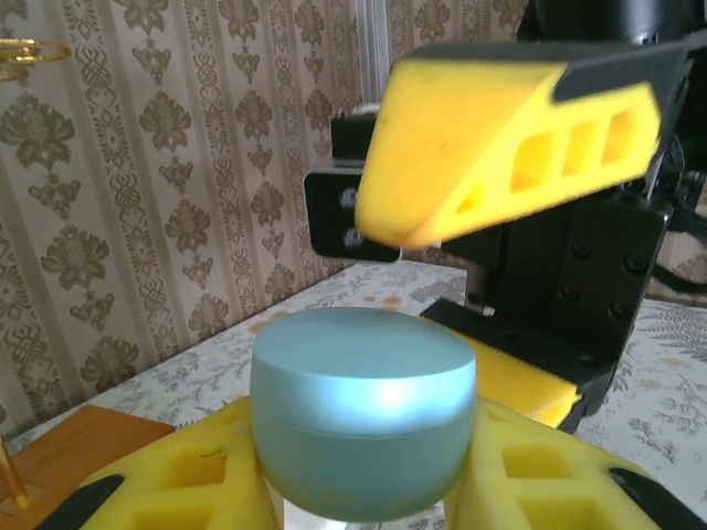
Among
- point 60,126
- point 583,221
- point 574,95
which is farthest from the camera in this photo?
point 60,126

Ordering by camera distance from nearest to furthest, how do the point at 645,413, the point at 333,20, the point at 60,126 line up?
the point at 645,413 < the point at 60,126 < the point at 333,20

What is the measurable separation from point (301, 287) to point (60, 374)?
15.06 inches

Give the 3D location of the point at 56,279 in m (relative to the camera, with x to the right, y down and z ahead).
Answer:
(-0.328, 0.015, 0.465)

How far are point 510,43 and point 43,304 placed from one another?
52.9cm

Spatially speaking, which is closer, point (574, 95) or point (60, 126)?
point (574, 95)

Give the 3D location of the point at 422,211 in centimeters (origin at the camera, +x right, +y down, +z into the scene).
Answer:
(1.1, -0.9, 7.1)

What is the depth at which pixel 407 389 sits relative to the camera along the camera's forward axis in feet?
0.20

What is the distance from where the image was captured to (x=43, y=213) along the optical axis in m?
0.45

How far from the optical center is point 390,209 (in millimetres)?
74

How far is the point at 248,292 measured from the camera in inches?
26.65

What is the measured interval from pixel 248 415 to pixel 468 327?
0.10 meters

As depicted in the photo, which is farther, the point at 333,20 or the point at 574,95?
the point at 333,20

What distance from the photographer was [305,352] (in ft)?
0.23

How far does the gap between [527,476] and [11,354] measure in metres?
0.54

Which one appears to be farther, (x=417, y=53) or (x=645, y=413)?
(x=645, y=413)

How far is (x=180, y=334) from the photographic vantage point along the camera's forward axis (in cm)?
59.2

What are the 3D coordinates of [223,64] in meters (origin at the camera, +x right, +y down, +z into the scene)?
(-0.184, -0.277, 0.588)

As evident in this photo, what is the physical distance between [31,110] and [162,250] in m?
0.20

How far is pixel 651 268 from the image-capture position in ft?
0.40

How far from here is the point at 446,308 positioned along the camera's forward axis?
0.16 meters

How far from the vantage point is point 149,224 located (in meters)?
0.54

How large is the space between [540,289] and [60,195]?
1.638ft
